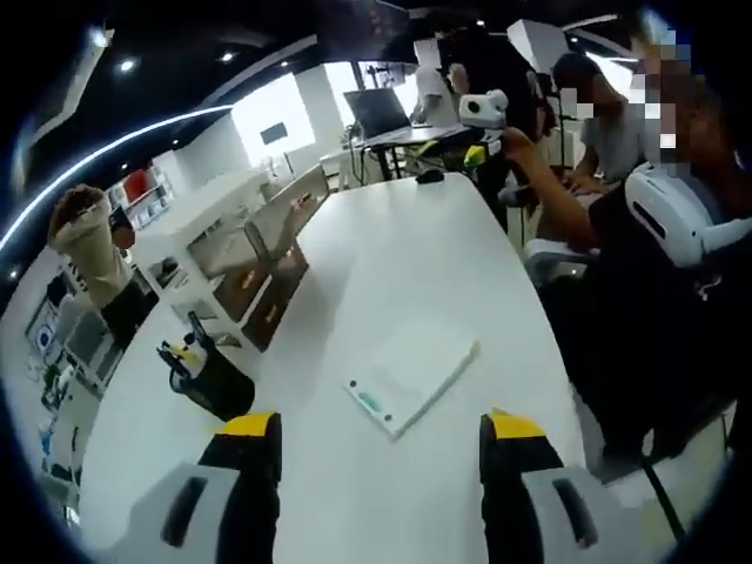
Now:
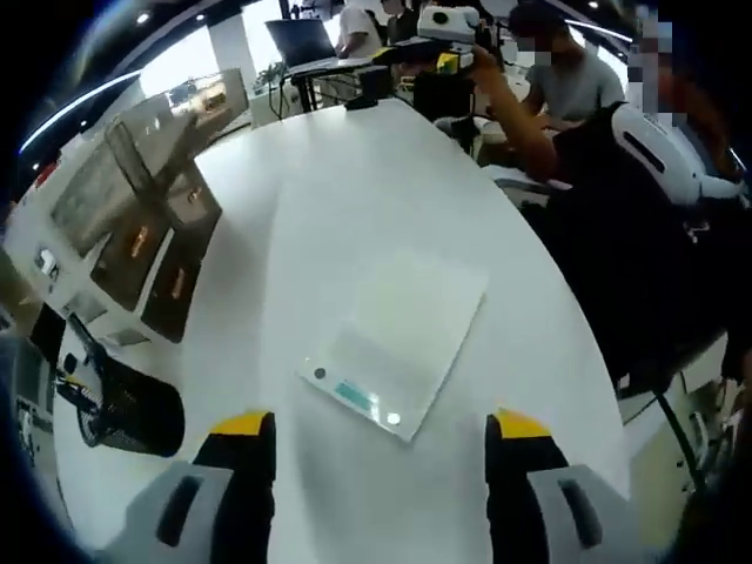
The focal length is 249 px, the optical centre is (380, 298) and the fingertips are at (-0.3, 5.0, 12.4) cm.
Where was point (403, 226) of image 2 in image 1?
[437, 294]
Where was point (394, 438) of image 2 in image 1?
[386, 431]
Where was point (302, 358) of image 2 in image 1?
[345, 374]
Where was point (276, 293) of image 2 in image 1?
[340, 331]
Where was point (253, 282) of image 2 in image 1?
[325, 322]
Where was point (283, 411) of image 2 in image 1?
[323, 409]
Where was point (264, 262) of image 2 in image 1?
[336, 309]
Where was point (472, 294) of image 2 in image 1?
[466, 344]
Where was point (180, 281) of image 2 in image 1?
[273, 311]
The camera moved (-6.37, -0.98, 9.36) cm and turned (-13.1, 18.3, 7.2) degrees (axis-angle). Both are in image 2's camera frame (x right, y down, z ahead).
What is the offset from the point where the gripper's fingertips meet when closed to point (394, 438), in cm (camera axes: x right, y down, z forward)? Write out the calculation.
In image 1: (386, 431)
Lens distortion: noticeable, but triangulation still works here
Without the rotation = (386, 431) rotated by (13.1, -18.3, -7.2) degrees = (320, 371)
Disparity in x = 320 - 394 = -74 px
Pixels from centre = 320 - 380 = -60 px
Depth = (focal length × move right - pixels from centre × move ahead) / disparity = (249 × (-6.37) - (-60) × 9.36) / (-74) = (-1586.13 - (-561.6)) / (-74) = -1024.53 / (-74) = 13.8 cm
Right of the camera ≈ 0.9 cm
Down from the camera ≈ 8.8 cm
Offset = (right, down, depth) - fingertips = (0.9, 8.8, 13.8) - (-0.3, 5.0, 12.4) = (1.2, 3.8, 1.4) cm
Would the fingertips close on that exact spot? no
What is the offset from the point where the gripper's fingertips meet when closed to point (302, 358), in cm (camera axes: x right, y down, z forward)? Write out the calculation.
In image 1: (345, 374)
Lens distortion: too large to triangulate
Estimated depth ≈ 18.3 cm
Right of the camera ≈ -6.1 cm
Down from the camera ≈ 4.7 cm
Offset = (right, down, depth) - fingertips = (-6.1, 4.7, 18.3) - (-0.3, 5.0, 12.4) = (-5.8, -0.3, 5.9) cm
Would the fingertips close on that exact spot? no
